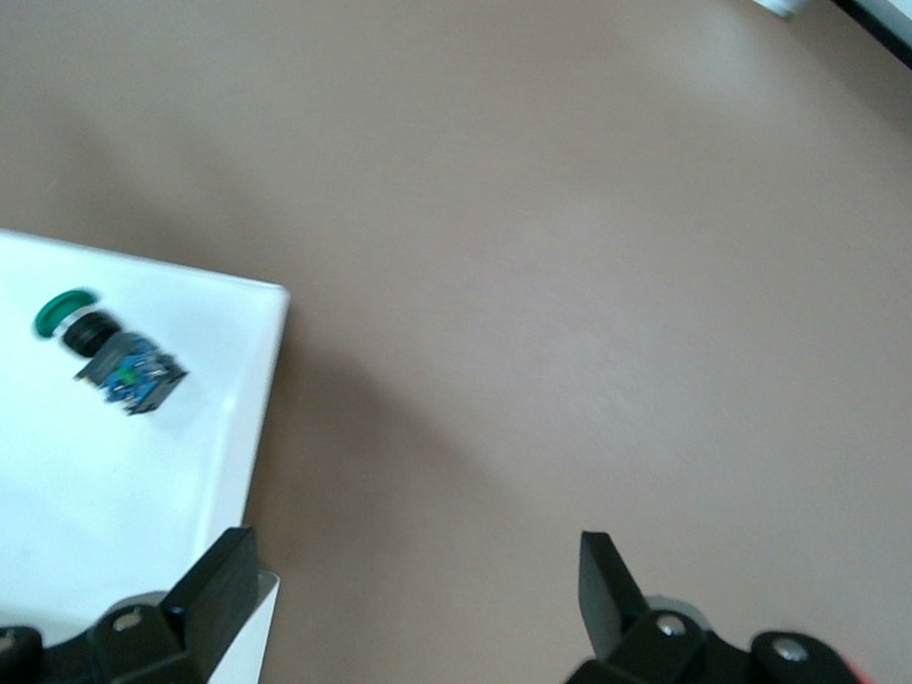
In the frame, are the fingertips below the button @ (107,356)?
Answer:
Yes
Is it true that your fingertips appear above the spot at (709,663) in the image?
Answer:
Yes
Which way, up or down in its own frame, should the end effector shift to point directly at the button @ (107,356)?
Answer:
Up
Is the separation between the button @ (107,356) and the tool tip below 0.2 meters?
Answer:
No
